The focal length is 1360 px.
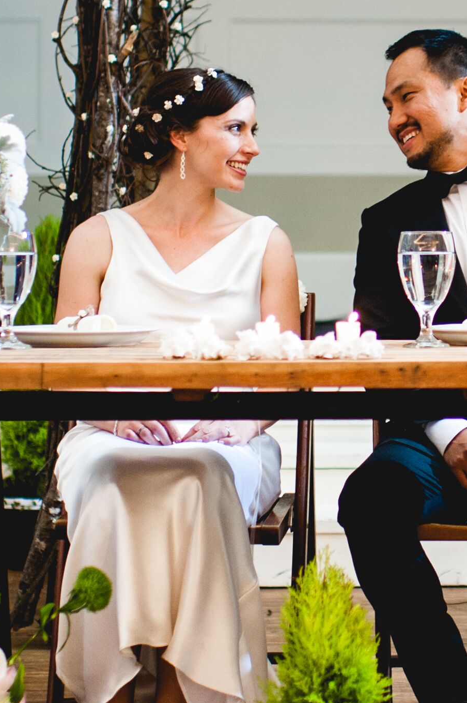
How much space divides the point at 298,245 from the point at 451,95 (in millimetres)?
3731

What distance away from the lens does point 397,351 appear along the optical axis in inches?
81.9

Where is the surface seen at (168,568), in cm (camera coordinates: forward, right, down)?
(237, -11, 37)

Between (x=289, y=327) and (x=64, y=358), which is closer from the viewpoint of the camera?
(x=64, y=358)

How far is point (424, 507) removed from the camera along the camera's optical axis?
8.05 ft

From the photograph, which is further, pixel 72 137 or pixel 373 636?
pixel 72 137

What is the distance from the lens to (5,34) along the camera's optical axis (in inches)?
254

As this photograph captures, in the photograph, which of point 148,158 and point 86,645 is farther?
point 148,158

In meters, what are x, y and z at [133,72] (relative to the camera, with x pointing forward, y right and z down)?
(3.69, -0.27, -0.75)

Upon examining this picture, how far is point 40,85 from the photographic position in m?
6.47

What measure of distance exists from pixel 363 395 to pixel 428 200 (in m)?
0.83

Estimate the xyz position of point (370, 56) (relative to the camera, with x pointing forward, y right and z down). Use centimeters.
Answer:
(639, 65, -140)

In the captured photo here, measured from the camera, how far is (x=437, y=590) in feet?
7.99

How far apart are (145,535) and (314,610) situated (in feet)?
1.60

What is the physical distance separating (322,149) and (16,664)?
454cm

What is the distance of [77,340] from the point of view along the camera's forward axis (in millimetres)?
2171

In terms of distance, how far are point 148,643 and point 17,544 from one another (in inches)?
68.0

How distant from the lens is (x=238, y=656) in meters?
2.38

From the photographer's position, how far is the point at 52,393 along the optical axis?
7.13ft

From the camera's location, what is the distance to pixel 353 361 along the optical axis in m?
1.96

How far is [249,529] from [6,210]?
72cm

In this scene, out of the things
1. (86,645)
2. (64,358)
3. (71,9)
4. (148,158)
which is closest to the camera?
(64,358)

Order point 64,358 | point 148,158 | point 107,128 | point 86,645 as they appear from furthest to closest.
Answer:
1. point 107,128
2. point 148,158
3. point 86,645
4. point 64,358
